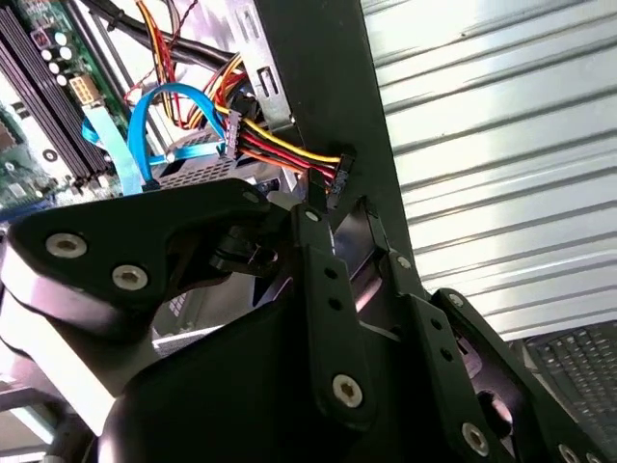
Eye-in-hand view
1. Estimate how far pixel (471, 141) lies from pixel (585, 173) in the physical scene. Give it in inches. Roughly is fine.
5 in
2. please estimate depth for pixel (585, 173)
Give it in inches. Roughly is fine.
14 in
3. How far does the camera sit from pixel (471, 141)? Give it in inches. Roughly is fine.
14 in
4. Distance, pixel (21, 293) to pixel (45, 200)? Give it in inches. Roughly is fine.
14 in
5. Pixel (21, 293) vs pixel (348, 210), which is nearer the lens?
pixel (21, 293)
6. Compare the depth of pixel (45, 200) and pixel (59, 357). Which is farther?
pixel (45, 200)
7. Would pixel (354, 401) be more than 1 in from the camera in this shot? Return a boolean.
true
